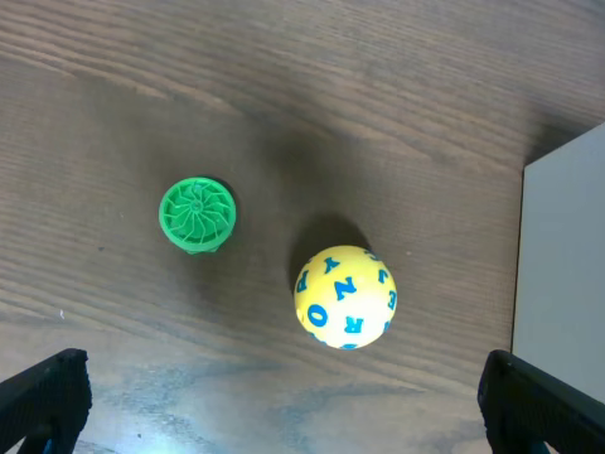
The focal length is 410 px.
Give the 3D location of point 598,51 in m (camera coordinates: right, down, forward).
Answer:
(0.292, -0.174, 0.419)

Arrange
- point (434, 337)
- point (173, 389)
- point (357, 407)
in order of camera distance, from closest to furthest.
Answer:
point (173, 389) < point (357, 407) < point (434, 337)

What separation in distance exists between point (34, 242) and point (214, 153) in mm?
143

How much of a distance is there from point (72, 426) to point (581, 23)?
535 mm

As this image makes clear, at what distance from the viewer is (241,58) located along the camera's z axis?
0.34 m

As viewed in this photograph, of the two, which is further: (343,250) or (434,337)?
(434,337)

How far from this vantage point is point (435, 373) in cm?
30.5

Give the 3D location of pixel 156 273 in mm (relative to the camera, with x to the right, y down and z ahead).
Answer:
(-103, 33, 284)

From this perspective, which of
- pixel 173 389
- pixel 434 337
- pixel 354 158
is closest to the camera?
pixel 173 389

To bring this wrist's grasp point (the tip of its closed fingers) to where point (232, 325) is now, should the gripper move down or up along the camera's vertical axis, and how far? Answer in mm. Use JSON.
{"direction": "down", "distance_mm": 36}

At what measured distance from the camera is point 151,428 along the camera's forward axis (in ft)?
0.85

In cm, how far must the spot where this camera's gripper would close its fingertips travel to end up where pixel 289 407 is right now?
20.5

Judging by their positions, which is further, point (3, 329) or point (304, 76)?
point (304, 76)

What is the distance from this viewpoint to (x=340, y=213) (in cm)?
32.2

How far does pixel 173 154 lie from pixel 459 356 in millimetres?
264

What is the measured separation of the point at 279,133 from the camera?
33.0 centimetres

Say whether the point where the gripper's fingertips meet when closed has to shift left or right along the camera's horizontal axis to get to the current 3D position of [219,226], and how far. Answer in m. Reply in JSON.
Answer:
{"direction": "left", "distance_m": 0.050}

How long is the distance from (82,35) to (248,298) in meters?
0.25

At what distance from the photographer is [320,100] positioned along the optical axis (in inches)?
13.57

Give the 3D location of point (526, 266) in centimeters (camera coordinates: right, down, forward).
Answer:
(17.5, 3.1, 32.9)

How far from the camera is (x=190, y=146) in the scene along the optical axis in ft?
1.03

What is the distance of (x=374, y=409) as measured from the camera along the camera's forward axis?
29.0 cm

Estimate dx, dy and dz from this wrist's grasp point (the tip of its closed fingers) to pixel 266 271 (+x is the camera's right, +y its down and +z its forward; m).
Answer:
(-0.020, -0.001, 0.205)

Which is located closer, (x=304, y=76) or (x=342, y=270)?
(x=342, y=270)

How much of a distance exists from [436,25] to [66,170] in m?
0.35

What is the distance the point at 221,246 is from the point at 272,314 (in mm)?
62

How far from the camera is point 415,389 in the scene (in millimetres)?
299
